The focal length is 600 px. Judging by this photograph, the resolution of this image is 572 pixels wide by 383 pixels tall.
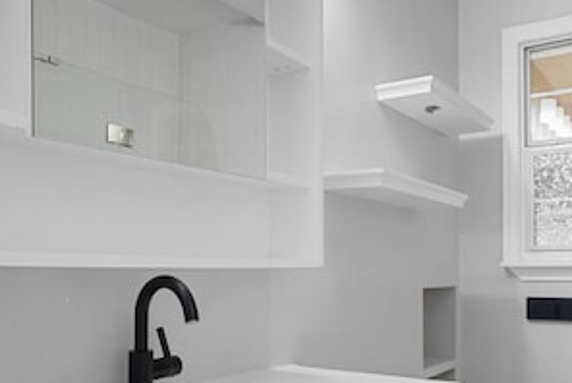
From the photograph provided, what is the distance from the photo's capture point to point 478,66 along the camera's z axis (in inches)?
106

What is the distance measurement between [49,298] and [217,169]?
1.45ft

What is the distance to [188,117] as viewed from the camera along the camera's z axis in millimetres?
1338

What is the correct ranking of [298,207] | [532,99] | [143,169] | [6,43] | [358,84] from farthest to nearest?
[532,99], [358,84], [298,207], [143,169], [6,43]

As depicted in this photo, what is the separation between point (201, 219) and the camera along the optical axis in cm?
146

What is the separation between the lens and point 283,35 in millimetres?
1677

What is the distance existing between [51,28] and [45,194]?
282mm

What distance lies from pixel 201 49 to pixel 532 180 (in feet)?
5.56

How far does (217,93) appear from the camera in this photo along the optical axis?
55.5 inches

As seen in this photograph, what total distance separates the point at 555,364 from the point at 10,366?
2032 millimetres

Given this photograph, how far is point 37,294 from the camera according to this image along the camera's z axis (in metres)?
1.12

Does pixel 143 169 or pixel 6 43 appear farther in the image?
pixel 143 169

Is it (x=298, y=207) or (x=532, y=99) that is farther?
(x=532, y=99)

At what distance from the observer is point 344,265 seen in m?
1.89

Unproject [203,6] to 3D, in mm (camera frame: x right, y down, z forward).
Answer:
(-168, -393, 1419)

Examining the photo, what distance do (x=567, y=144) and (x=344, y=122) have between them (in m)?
1.11

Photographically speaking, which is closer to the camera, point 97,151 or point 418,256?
point 97,151

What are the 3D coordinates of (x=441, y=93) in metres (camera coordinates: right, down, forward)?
(0.53, -0.32, 2.03)

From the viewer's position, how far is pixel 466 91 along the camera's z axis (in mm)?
2712

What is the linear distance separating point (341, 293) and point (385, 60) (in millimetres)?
871

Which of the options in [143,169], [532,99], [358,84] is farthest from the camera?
[532,99]

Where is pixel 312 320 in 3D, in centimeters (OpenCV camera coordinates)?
(8, 38, 174)

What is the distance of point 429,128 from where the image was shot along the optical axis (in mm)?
2430
